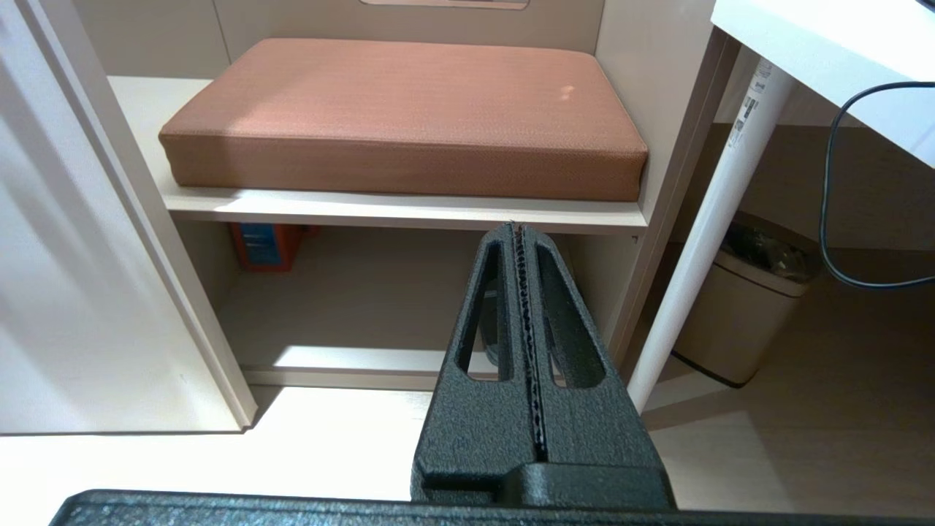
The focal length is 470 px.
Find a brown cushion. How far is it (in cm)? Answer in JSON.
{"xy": [348, 115], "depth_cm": 70.0}
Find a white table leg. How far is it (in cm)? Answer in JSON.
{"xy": [771, 82], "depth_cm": 46.0}
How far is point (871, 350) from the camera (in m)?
1.082
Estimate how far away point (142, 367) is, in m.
0.737
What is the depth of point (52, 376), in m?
0.742
